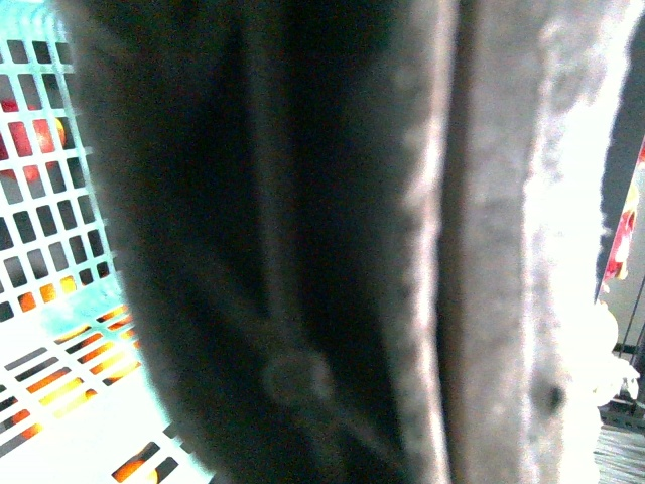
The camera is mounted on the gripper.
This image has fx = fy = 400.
Question: Camera-to-point (60, 333) range?
A. 58 cm
B. 6 cm
C. 27 cm
D. 13 cm
Answer: C.

Question: Give me the range from the camera to point (31, 200).
A. 16 cm
B. 10 cm
C. 43 cm
D. 26 cm
Answer: D.

Question: How far do you reckon point (38, 206) is from point (83, 315)?
A. 8 cm
B. 5 cm
Answer: A.

